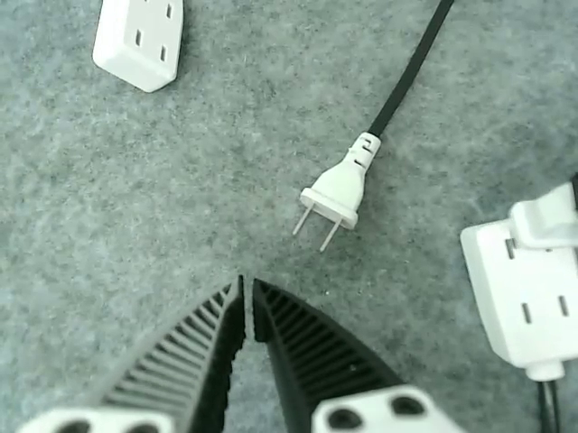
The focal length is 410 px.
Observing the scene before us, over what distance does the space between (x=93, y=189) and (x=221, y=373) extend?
108mm

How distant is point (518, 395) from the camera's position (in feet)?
0.46

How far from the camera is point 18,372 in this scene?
0.15m

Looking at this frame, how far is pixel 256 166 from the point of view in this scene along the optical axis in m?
0.16

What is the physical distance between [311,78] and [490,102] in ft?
0.23

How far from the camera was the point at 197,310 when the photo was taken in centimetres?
10.3

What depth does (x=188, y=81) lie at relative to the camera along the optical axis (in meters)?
0.17

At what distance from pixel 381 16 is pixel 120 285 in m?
0.15

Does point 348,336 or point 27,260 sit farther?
point 27,260

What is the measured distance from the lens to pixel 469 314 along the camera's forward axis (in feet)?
0.48

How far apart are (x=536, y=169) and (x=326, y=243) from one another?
0.08m

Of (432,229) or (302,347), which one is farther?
(432,229)

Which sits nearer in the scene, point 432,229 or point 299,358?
point 299,358

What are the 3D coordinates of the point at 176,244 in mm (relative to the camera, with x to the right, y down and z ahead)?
(-40, 13, 159)

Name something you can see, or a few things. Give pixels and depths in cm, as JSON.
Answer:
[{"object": "grey mat", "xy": [181, 179], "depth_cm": 16.5}]

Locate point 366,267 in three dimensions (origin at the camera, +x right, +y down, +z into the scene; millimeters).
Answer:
(32, 21, 152)

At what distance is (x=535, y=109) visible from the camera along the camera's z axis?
16.1 cm

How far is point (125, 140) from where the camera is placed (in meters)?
0.17
